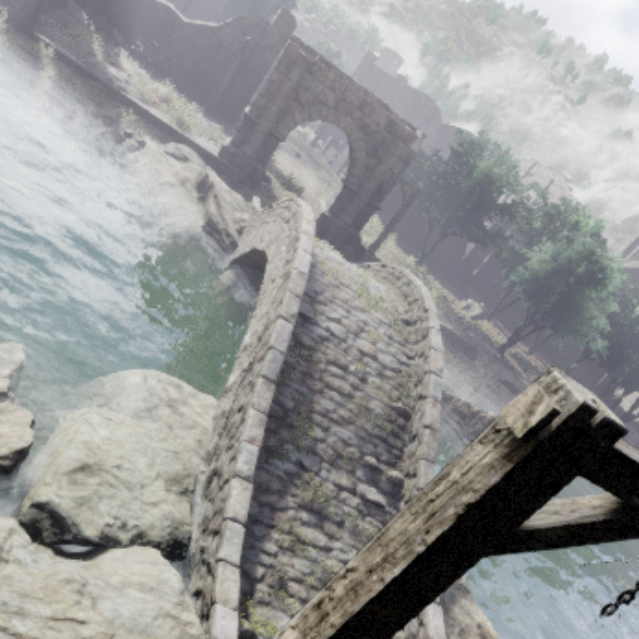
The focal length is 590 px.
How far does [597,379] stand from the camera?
188 feet

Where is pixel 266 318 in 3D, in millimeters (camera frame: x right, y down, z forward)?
(-1159, 16, 12391)

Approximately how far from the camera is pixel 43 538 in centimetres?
673

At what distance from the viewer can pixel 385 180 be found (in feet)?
94.6

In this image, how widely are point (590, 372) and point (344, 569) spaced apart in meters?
59.1

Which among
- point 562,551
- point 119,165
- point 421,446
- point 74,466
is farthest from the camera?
point 562,551

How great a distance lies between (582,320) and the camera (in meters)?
33.4

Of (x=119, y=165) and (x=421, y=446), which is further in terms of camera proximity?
(x=119, y=165)

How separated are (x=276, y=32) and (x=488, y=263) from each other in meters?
29.0

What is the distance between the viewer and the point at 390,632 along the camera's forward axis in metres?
2.92

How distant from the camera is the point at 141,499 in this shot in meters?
8.33

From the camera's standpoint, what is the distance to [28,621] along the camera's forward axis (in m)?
5.42

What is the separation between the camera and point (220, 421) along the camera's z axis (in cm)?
1106

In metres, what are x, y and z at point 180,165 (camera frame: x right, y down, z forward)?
(-6.01, -6.45, 24.98)

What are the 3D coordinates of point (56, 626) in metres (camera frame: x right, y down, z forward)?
(-2.65, 3.10, 5.53)

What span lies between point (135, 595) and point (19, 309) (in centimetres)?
826

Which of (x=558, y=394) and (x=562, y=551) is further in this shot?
(x=562, y=551)

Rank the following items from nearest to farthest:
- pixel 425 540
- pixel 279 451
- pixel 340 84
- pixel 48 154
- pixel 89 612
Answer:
pixel 425 540, pixel 89 612, pixel 279 451, pixel 48 154, pixel 340 84

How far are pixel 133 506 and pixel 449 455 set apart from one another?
56.7 ft

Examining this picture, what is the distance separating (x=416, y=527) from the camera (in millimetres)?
2788

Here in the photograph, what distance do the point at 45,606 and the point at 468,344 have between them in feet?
93.7

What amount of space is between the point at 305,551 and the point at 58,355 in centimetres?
659

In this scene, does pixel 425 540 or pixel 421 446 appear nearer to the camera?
pixel 425 540
